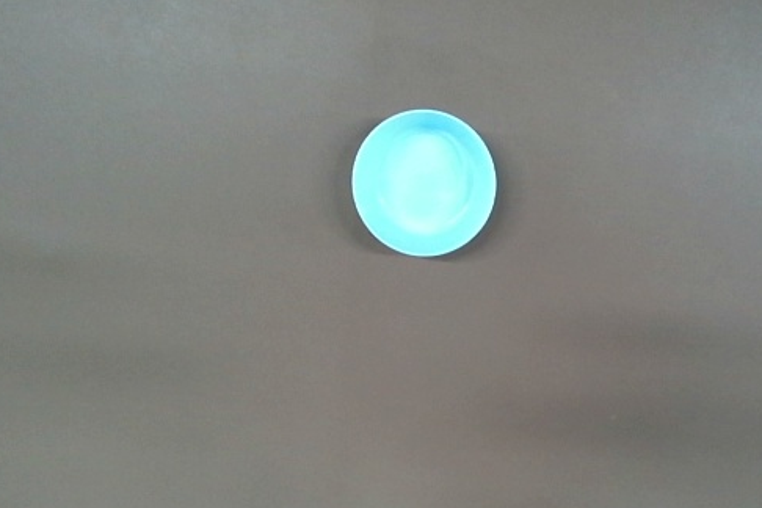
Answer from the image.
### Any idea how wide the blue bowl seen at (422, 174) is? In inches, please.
4.9 in

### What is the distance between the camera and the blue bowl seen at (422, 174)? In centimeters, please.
54.6 cm

